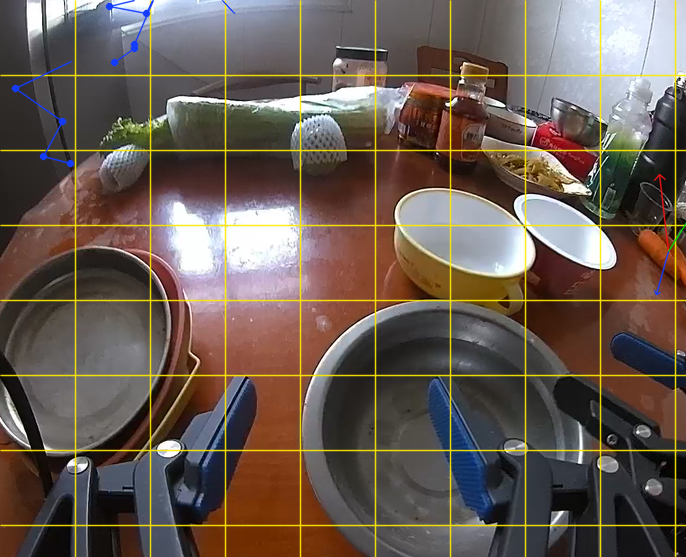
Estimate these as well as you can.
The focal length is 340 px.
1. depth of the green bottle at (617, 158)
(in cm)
Depth: 33.6 cm.
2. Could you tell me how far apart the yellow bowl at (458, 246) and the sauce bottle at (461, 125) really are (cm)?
The distance is about 19.5 cm.
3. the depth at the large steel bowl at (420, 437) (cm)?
It's about 16.9 cm away.
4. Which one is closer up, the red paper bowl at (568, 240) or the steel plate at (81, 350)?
Going with the steel plate.
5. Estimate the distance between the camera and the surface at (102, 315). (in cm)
Roughly 17.5 cm.
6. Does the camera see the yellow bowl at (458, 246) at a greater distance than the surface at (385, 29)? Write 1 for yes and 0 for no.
0
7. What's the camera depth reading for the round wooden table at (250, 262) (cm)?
It's about 26.5 cm away.
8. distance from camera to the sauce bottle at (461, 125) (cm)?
Approximately 37.6 cm.
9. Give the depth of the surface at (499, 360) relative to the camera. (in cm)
Somewhere near 17.9 cm.
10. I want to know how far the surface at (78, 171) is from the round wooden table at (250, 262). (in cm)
Looks like 41.7 cm.
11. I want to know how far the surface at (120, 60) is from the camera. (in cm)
It's roughly 86.6 cm from the lens.
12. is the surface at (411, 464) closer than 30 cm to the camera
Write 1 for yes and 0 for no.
1
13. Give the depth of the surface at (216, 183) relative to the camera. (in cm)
Around 35.9 cm.
